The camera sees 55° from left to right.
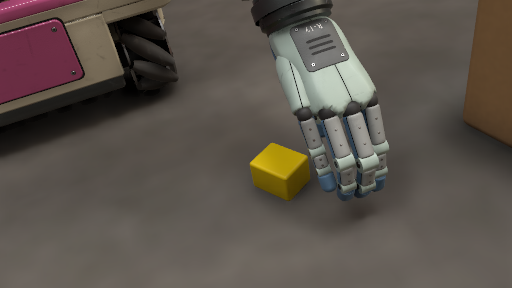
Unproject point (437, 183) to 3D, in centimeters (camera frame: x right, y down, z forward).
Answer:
(15.7, 3.4, 42.4)

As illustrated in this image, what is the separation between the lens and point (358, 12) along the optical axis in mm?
699

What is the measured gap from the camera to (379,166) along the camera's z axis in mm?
381

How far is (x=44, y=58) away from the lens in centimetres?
50.2

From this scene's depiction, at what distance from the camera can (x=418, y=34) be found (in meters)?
0.626

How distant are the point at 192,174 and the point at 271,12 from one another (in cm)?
18.5

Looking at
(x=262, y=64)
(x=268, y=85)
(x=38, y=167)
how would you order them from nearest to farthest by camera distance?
(x=38, y=167), (x=268, y=85), (x=262, y=64)

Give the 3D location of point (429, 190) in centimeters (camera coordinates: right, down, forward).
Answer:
(14.8, 4.0, 41.9)

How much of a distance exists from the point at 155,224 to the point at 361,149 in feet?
0.642

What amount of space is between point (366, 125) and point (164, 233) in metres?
0.195

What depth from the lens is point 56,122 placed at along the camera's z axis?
1.948 ft

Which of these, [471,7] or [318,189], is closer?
[318,189]

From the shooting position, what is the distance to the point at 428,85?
53.7 cm

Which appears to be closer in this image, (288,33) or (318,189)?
(288,33)

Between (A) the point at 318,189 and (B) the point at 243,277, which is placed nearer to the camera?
(B) the point at 243,277

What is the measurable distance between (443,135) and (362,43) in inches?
8.03

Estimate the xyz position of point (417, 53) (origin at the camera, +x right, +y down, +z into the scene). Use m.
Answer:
(0.194, -0.109, 0.591)

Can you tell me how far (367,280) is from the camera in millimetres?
361

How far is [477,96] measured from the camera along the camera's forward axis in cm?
44.2

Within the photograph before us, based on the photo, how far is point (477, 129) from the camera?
18.16 inches

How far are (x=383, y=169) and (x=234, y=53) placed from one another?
0.335 metres

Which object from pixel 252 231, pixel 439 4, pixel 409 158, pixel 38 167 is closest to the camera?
pixel 252 231

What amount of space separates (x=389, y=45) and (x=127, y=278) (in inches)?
16.47
